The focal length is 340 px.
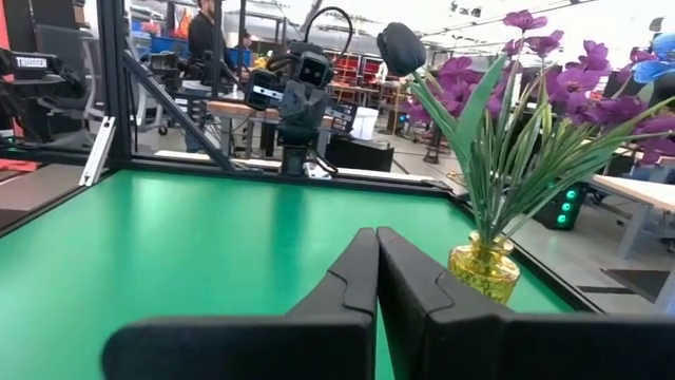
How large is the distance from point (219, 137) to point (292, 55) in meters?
1.577

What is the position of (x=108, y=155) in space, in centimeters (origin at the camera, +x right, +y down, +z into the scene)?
(-45.8, -6.2, 68.5)

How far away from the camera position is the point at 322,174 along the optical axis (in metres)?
0.779

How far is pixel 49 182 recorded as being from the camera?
1.915ft

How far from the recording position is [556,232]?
9.697ft

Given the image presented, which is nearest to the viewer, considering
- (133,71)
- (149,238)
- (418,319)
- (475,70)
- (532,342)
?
(532,342)

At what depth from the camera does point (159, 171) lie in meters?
0.706

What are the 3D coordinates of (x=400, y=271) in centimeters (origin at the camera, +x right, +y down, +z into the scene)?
(1.4, 1.8, 7.4)

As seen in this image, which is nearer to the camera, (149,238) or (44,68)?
(149,238)

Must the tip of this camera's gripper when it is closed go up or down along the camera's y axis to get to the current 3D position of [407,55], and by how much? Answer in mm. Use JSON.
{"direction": "up", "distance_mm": 130}

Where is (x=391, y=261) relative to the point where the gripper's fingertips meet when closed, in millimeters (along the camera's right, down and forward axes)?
(3, -1, -29)

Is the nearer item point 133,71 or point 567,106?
point 567,106

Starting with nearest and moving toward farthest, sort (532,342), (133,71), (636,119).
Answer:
(532,342)
(636,119)
(133,71)

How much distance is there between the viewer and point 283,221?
0.563m

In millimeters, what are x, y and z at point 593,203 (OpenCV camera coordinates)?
(2455, 158, 3233)

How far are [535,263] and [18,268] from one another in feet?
2.156

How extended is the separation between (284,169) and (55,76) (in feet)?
1.659

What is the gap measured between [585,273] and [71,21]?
493.4cm

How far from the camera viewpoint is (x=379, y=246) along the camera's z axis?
0.291ft

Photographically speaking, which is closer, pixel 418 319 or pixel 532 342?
pixel 532 342

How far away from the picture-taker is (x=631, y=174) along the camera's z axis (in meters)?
2.778

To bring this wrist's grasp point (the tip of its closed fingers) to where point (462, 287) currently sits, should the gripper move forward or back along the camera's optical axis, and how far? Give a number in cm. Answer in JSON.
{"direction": "back", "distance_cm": 4.3}

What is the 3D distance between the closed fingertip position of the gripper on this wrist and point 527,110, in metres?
0.276

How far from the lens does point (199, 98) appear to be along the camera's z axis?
2.009m

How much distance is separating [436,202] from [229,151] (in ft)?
4.983

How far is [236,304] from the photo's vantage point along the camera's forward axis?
1.178 ft

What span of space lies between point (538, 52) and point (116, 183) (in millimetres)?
671
